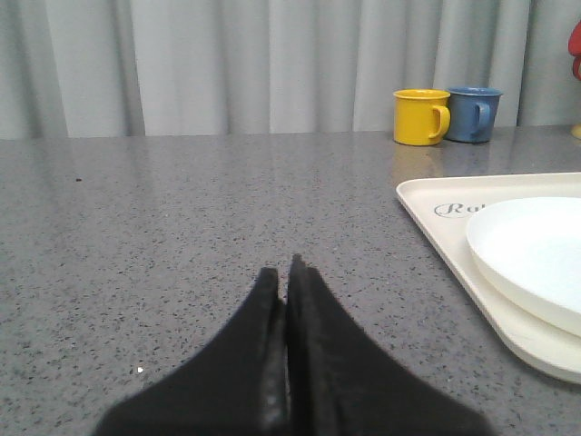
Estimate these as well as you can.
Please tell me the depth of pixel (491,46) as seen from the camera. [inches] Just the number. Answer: 27
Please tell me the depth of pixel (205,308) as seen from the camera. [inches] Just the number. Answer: 11
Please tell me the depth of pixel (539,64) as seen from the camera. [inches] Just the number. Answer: 27
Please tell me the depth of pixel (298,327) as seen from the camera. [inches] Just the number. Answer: 4
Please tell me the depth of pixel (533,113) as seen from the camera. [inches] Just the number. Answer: 28
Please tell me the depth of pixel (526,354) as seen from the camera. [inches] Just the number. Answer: 9
